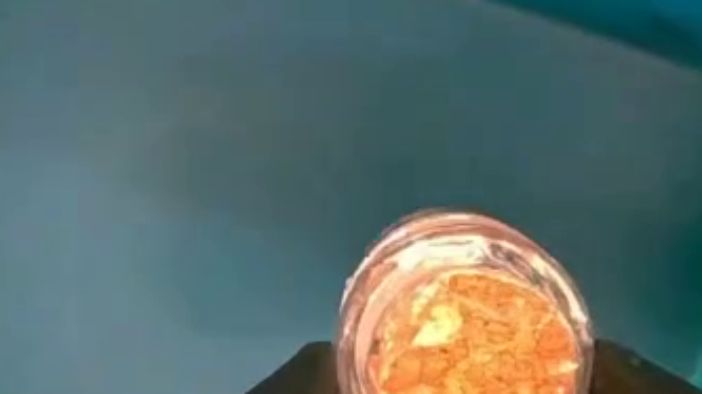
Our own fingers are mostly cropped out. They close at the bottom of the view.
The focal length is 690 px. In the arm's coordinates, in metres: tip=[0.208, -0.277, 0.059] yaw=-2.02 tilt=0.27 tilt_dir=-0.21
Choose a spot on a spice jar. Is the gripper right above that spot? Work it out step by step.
Spice jar: at (462, 344)
Spot straight below the gripper: (479, 377)
Error right in the picture ≈ -0.002 m
Error up in the picture ≈ 0.007 m
Picture right, in the arm's axes = (cos(yaw), sin(yaw)) = (cos(-2.02), sin(-2.02)) = (-0.434, -0.901)
Picture up, in the arm's axes = (-sin(yaw), cos(yaw)) = (0.901, -0.434)
Move = error right × picture right + error up × picture up = -0.002 × (-0.434, -0.901) + 0.007 × (0.901, -0.434) = (0.007, -0.001) m
Goal = tip + move = (0.208, -0.277) + (0.007, -0.001) = (0.215, -0.278) m
Distance to move = √(0.007² + (-0.001)²) = 0.007 m
Lined up (within 0.02 m)? 0.007 < 0.02, so yes
